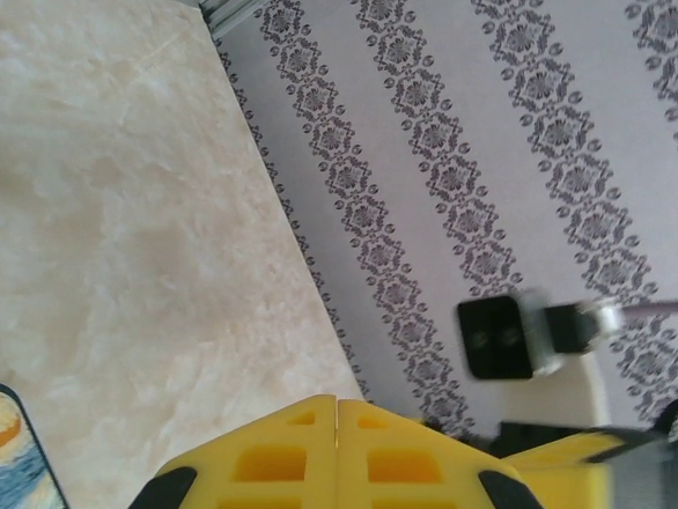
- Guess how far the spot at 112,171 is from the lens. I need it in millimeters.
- ~378mm
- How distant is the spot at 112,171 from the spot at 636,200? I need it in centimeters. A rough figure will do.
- ~55cm
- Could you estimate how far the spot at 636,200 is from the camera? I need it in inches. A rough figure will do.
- ~20in
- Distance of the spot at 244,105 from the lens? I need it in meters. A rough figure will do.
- ~0.68m
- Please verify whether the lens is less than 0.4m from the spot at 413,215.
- no
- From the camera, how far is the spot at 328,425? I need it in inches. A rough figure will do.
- ~3in
